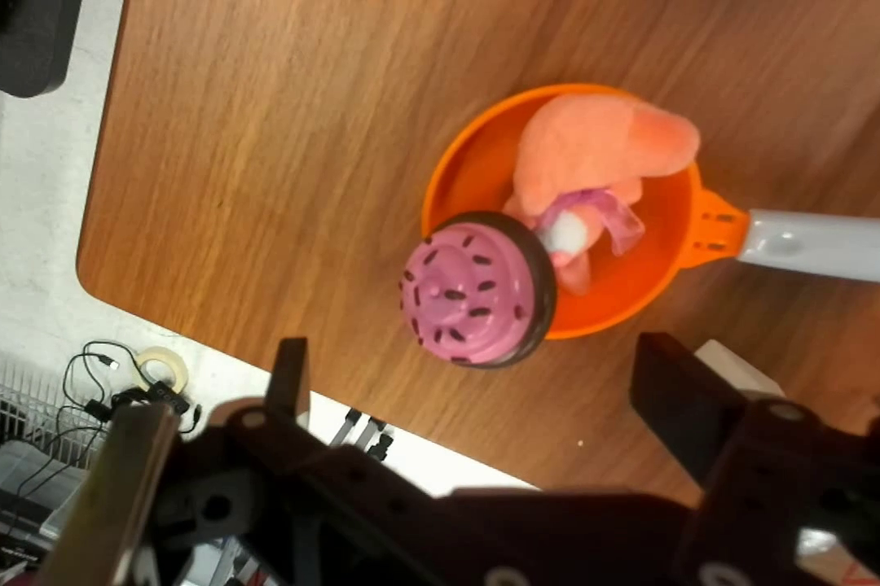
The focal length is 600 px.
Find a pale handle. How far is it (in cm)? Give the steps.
Location: (810, 242)
Edges: (812, 272), (817, 214)
Size in pixels = √((817 − 812)² + (272 − 214)²) = 58 px
Actual size ≈ 1.8 cm
Depth = focal length × actual size / size in pixels = 600 × 1.8 / 58 = 18.6 cm
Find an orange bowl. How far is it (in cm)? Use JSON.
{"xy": [687, 241], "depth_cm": 19.3}
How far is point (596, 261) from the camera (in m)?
0.222
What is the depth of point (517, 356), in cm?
18.0
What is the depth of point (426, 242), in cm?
18.5
